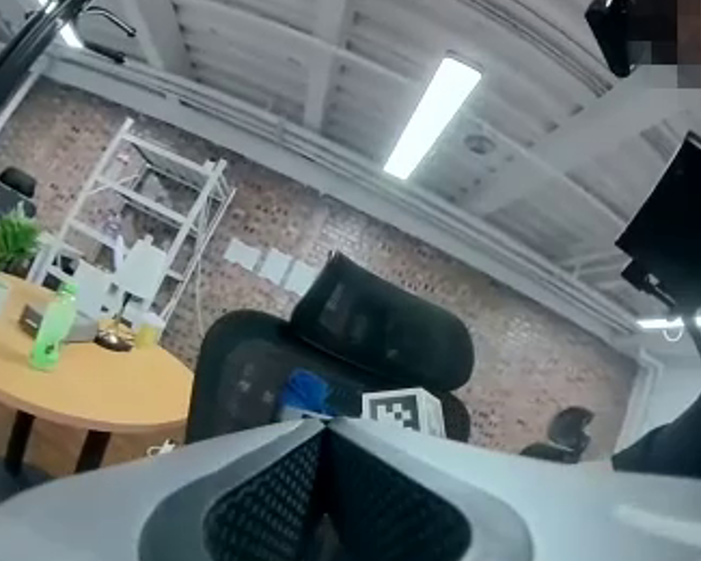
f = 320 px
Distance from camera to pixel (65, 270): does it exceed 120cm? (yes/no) Yes.
